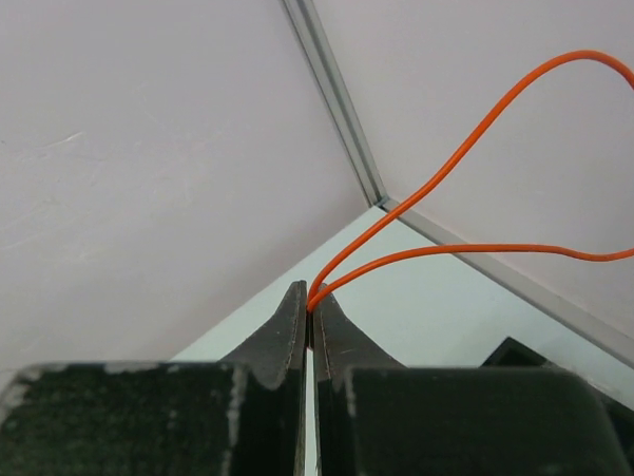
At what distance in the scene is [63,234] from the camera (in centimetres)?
52.6

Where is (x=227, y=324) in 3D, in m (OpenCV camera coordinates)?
(-0.140, 0.135, 0.639)

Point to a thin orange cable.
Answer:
(499, 247)

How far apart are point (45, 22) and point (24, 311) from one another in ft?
1.189

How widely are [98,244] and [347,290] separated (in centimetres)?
34.8

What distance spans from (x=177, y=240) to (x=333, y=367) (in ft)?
1.870

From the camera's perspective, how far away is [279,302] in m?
0.627

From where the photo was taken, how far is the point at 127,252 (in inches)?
22.73

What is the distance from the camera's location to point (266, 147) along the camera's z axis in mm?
607

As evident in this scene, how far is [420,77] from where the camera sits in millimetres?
436

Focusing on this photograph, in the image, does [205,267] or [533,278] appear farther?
[205,267]

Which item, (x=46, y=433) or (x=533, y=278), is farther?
(x=533, y=278)

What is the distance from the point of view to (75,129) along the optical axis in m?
0.481

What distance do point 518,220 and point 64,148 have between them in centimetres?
52.8

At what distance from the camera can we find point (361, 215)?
696mm

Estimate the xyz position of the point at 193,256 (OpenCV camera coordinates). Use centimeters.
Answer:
(-18.9, 2.9, 63.0)

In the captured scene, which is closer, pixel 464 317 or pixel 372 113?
pixel 464 317

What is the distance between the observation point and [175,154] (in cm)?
55.0
